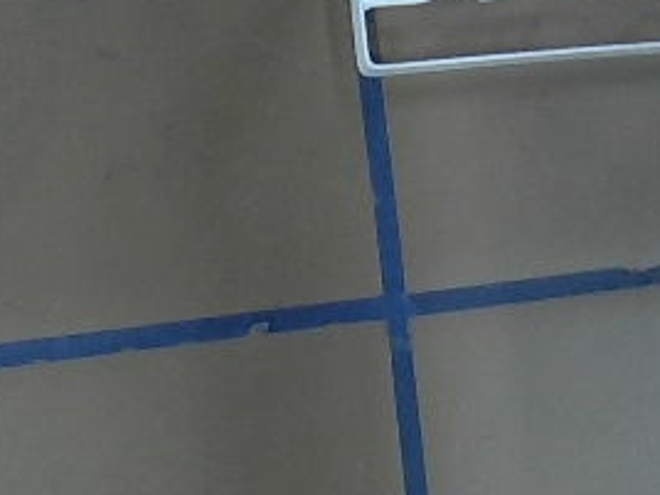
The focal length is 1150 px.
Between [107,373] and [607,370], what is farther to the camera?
[607,370]

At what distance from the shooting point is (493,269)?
49.9cm

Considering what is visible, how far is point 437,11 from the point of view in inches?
19.63

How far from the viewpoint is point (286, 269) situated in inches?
18.89

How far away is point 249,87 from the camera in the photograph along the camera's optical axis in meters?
0.48

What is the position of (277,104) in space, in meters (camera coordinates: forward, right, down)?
(0.483, -0.022, -0.059)

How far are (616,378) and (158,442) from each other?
0.20 metres

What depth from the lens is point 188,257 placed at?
1.546 ft

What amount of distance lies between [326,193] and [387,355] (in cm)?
7.3

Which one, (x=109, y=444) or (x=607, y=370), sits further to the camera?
(x=607, y=370)

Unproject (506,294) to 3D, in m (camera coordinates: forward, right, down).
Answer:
(0.499, 0.076, 0.020)

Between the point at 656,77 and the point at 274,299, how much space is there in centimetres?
19.4

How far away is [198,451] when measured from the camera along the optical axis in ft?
1.53

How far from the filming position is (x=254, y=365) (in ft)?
1.56

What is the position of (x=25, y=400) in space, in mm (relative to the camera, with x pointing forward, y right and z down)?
(453, -123, 61)

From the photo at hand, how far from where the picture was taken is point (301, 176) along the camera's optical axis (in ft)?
1.59

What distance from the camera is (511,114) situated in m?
0.50

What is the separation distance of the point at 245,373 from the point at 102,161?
0.10 meters

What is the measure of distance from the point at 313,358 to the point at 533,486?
112 millimetres

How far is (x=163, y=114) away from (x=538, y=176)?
16.2cm
